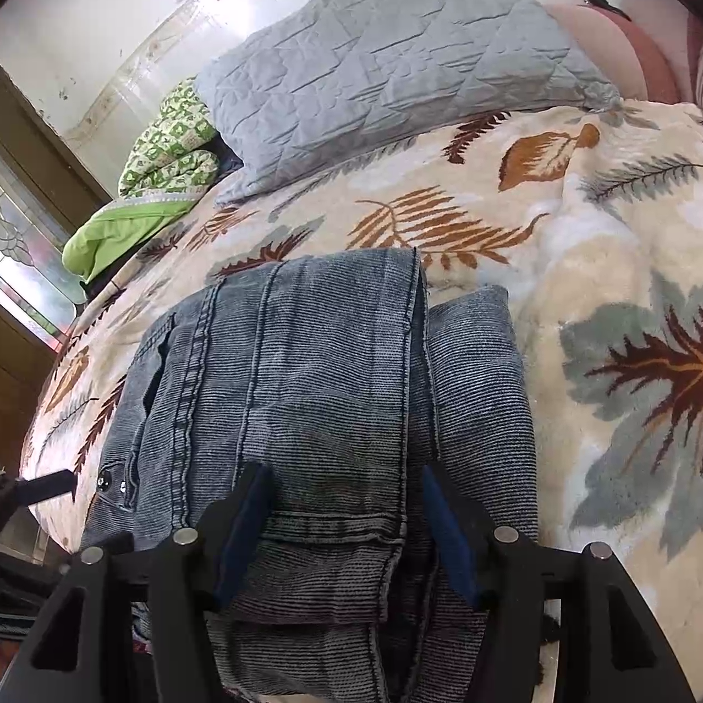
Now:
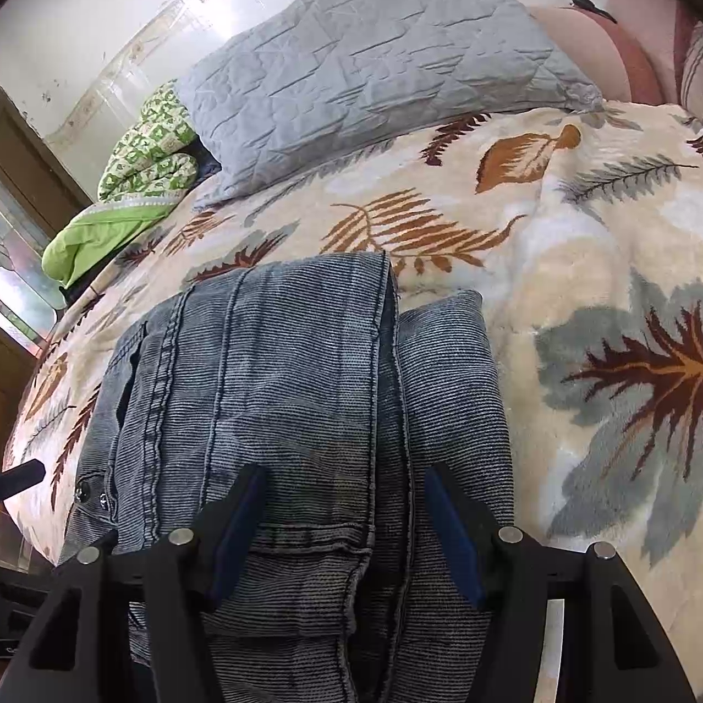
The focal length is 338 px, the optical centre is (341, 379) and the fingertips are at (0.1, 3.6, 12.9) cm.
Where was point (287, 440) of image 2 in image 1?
[320, 430]
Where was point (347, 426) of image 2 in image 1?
[380, 417]
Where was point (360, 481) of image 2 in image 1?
[392, 471]
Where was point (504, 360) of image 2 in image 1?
[531, 353]
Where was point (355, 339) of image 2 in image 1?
[387, 332]
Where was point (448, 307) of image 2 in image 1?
[475, 301]
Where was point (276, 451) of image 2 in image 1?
[309, 441]
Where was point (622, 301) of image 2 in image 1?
[644, 299]
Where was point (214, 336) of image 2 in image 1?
[248, 327]
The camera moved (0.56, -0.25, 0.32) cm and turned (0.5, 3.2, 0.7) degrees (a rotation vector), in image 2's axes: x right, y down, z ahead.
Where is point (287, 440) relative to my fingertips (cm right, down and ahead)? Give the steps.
Same point in image 1: (320, 430)
Lens distortion: too large to triangulate
Depth by eye ~ 12.5 cm
Right of the camera = (x - centre x) * depth / focal length = (287 - 341) * 12.5 / 338 = -2.0 cm
Down from the camera = (y - centre y) * depth / focal length = (440 - 379) * 12.5 / 338 = 2.3 cm
From the fingertips = (right, down, depth) - fingertips = (-2.0, 2.3, 12.5) - (0.1, 3.6, 12.9) = (-2.1, -1.3, -0.4) cm
Is that point where the fingertips would close? maybe
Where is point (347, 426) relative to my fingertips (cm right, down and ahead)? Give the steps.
Same point in image 1: (380, 417)
Lens distortion: small
Corrected for the turn = (380, 417) rotated by (-0.5, -3.2, -0.7) degrees = (361, 419)
Parallax in x = 361 - 347 = 14 px
Pixels from centre = 361 - 341 = 20 px
Depth = (focal length * move right - pixels from centre * move ahead) / parallax = (338 * 0.56 - 20 * 0.32) / 14 = (189.28 - 6.4) / 14 = 182.88 / 14 = 13.1 cm
Right of the camera = (x - centre x) * depth / focal length = (347 - 341) * 13.1 / 338 = 0.2 cm
Down from the camera = (y - centre y) * depth / focal length = (426 - 379) * 13.1 / 338 = 1.8 cm
From the fingertips = (right, down, depth) - fingertips = (0.2, 1.8, 13.1) - (0.1, 3.6, 12.9) = (0.1, -1.8, 0.2) cm
Is that point where the fingertips would close? maybe
